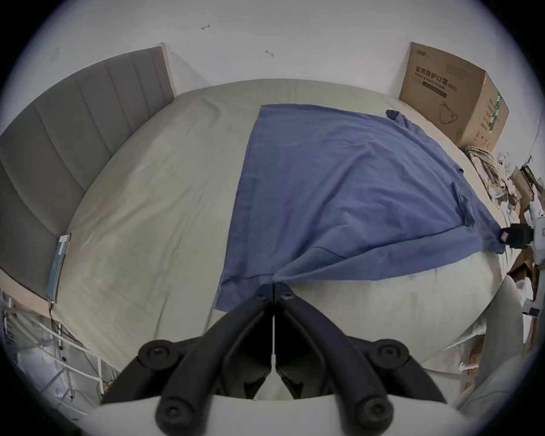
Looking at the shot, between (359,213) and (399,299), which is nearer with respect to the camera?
(399,299)

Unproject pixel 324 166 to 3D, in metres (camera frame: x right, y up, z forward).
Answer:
(0.087, 0.085, 0.262)

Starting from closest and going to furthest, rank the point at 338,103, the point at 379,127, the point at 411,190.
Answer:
1. the point at 411,190
2. the point at 379,127
3. the point at 338,103

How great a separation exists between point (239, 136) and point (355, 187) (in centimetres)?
26.0

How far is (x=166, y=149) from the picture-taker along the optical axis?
1.103ft

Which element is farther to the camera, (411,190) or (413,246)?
(411,190)

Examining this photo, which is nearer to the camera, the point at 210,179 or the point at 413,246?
the point at 413,246

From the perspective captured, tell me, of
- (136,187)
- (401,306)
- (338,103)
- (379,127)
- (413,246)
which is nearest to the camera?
(401,306)

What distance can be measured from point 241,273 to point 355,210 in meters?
0.161

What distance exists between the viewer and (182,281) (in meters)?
0.167

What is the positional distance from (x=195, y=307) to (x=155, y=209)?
172 mm

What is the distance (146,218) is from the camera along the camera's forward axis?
0.220m

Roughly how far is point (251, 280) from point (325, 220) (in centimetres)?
11.2

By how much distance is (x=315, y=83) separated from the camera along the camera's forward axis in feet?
2.283

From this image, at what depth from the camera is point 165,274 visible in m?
0.171

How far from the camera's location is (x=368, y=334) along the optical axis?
127mm

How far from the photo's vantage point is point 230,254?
185mm

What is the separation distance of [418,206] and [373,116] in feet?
1.173

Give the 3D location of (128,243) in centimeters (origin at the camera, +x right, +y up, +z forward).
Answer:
(-22.1, -4.0, 19.4)

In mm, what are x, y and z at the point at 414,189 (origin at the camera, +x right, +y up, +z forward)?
(253, 51, 227)

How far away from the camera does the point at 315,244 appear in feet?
0.585

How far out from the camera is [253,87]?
0.626 meters

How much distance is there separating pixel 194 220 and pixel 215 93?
713 millimetres
